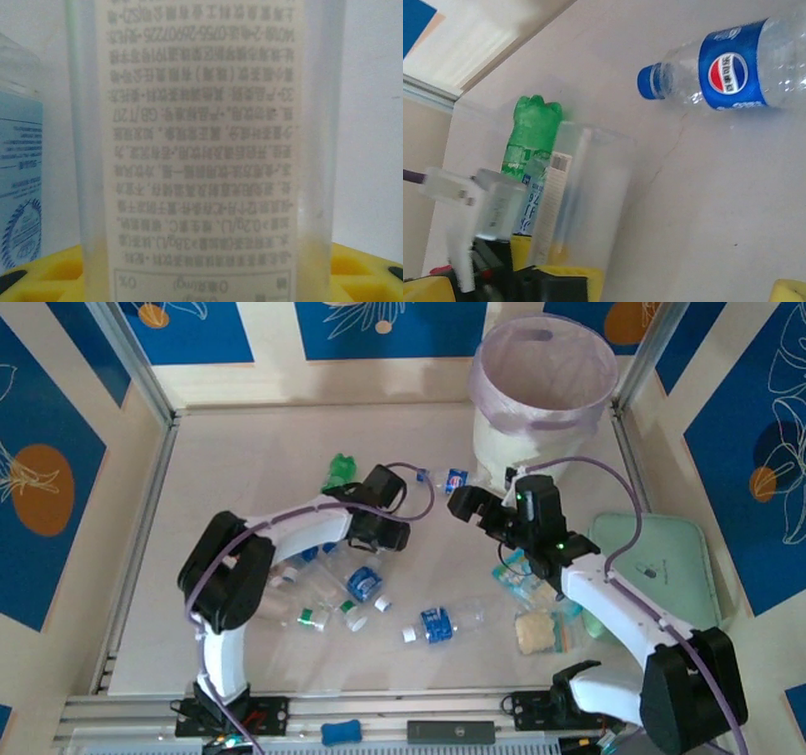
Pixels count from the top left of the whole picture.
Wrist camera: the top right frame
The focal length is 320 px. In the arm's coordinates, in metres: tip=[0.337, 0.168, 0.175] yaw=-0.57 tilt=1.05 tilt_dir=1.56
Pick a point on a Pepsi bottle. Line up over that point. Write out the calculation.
Pepsi bottle: pixel (738, 63)
Spot straight below the gripper: (781, 297)
Gap right in the image ≈ 0.016 m, ignoring height (the point only appears left of the landing spot because of the viewpoint)
Gap up in the image ≈ 0.140 m
Image right, in the arm's axes = (cos(yaw), sin(yaw)) = (cos(-0.57), sin(-0.57)) = (0.842, -0.540)
Image up, in the arm's axes = (-sin(yaw), cos(yaw)) = (0.540, 0.842)
Move = gap right × image right + gap up × image up = 0.016 × (0.842, -0.540) + 0.140 × (0.540, 0.842) = (0.089, 0.109) m
Target = tip + move = (0.337, 0.168) + (0.089, 0.109) = (0.426, 0.277) m
Distance to move = √(0.089² + 0.109²) = 0.141 m
Lined up already (within 0.02 m)? 0.141 ≥ 0.02, so no
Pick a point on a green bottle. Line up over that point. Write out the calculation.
Green bottle: pixel (529, 135)
Spot straight below the gripper: (781, 297)
Gap right in the image ≈ -0.233 m
Gap up in the image ≈ 0.181 m
Image right, in the arm's axes = (cos(yaw), sin(yaw)) = (cos(-0.57), sin(-0.57)) = (0.842, -0.540)
Image up, in the arm's axes = (-sin(yaw), cos(yaw)) = (0.540, 0.842)
Move = gap right × image right + gap up × image up = -0.233 × (0.842, -0.540) + 0.181 × (0.540, 0.842) = (-0.098, 0.278) m
Target = tip + move = (0.337, 0.168) + (-0.098, 0.278) = (0.239, 0.446) m
Distance to move = √((-0.098)² + 0.278²) = 0.295 m
Lined up already (within 0.02 m)? 0.295 ≥ 0.02, so no
